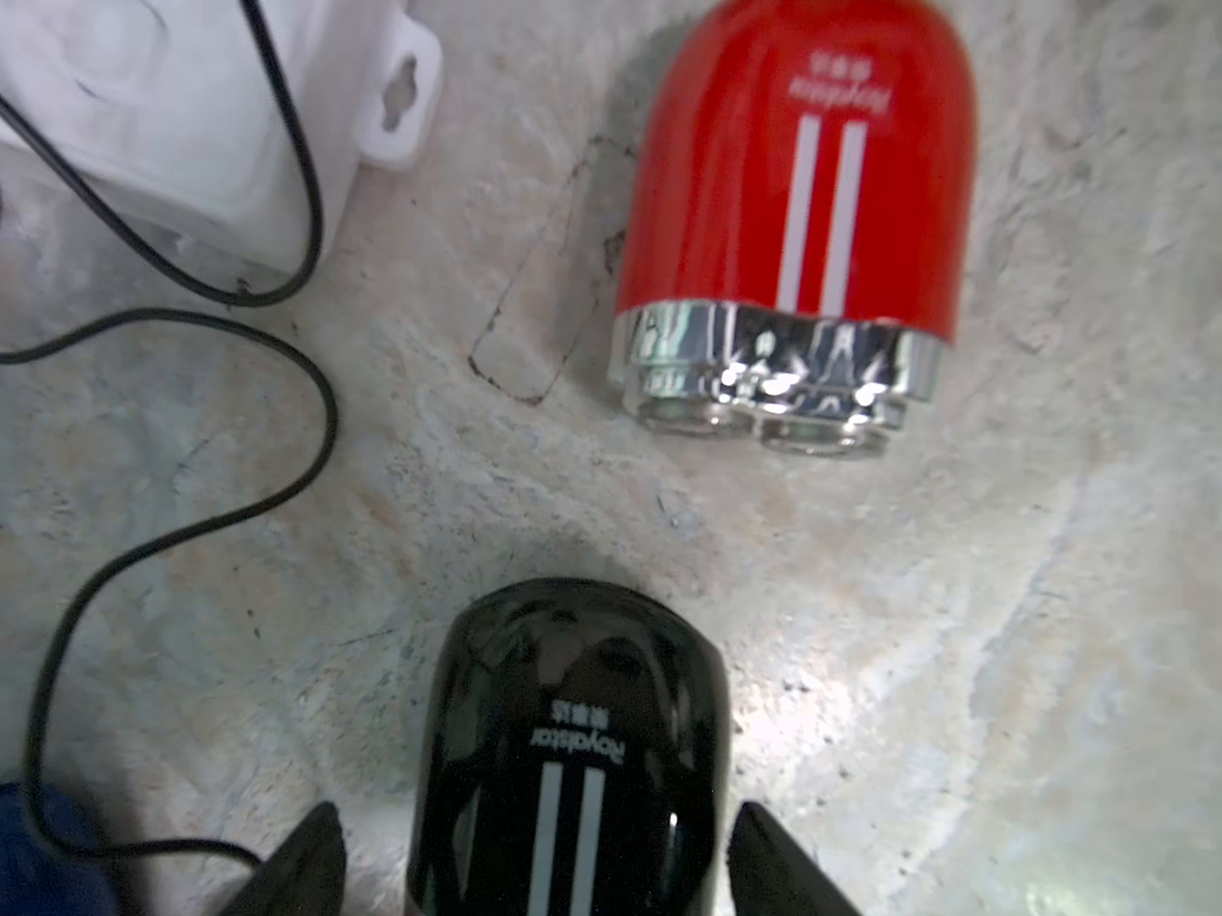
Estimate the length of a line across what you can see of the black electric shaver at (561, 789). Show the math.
Actual size ≈ 4.8 cm
Edge pixels: (422, 777), (723, 805)
Apparent size = √((723 − 422)² + (805 − 777)²) = 302 px
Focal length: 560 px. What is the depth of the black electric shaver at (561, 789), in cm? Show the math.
Distance from the camera = focal length × actual size / apparent size = 560 × 4.8 / 302 = 8.9 cm
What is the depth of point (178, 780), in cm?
12.8
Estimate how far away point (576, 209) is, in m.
0.121
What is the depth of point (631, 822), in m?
0.083
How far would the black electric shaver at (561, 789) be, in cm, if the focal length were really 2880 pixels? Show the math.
Distance from the camera = focal length × actual size / apparent size = 2880 × 4.8 / 302 = 45.8 cm
